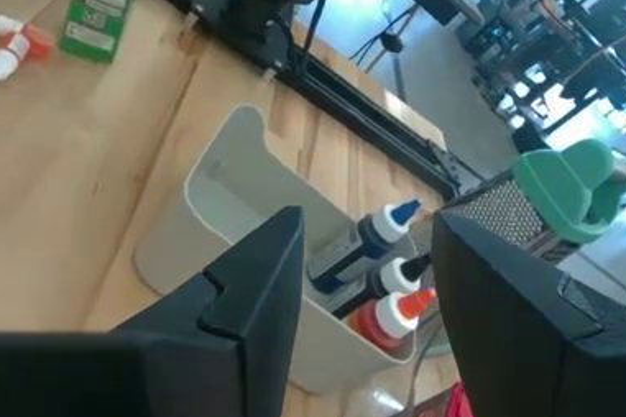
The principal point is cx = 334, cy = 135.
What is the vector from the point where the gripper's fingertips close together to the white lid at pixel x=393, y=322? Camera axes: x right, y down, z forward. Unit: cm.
(3.1, 10.2, 23.6)
